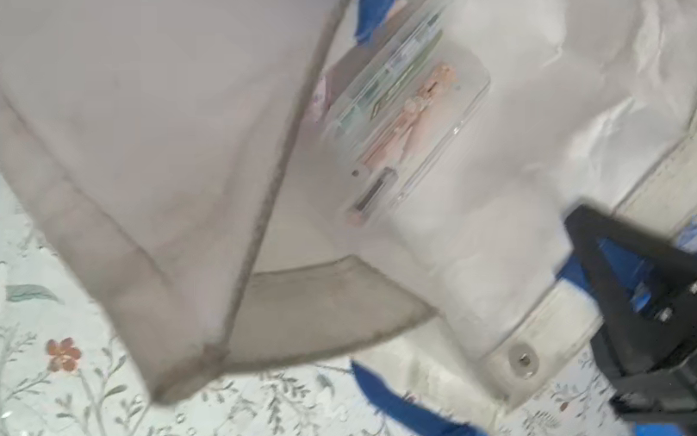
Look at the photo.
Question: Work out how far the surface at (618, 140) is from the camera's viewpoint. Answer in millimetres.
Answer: 311 millimetres

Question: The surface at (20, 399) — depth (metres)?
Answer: 0.306 metres

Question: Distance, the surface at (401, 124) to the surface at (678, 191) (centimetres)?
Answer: 14.7 centimetres

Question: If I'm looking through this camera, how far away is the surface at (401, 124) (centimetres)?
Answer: 33.6 centimetres

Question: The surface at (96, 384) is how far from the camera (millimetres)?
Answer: 325 millimetres

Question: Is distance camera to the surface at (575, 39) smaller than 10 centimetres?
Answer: No

